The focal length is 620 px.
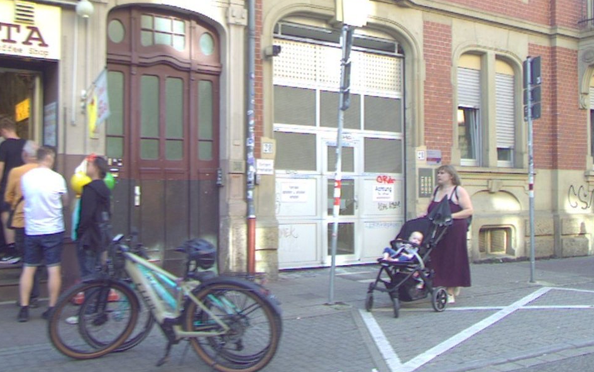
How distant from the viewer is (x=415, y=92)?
1111 cm

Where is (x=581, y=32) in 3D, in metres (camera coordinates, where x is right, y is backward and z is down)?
(5.82, -13.61, -3.06)

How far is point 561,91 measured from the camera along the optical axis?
13538 mm

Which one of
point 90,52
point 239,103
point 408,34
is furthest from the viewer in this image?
point 408,34

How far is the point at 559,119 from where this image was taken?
44.4 ft

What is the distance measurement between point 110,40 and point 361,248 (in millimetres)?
5301

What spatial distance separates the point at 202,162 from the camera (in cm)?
876

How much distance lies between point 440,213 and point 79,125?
4466mm

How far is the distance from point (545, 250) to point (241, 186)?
23.8ft

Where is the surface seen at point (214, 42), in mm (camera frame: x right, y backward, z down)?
(-1196, -8745, -1971)

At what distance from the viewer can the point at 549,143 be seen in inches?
529

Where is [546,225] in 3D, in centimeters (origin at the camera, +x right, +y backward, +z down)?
(494, -1319, 76)

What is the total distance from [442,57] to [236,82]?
4456mm

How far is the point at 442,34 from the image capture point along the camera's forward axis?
11.5 m

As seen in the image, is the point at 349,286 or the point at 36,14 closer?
the point at 36,14

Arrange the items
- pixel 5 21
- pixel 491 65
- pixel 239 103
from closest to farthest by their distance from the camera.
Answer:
pixel 5 21 → pixel 239 103 → pixel 491 65

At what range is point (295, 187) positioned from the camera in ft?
32.0

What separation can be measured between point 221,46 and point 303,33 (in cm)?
174

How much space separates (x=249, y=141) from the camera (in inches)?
350

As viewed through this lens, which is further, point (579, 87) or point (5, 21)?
point (579, 87)

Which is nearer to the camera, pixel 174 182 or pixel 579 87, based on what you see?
pixel 174 182

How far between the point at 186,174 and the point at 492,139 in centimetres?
679

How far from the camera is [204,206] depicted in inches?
344
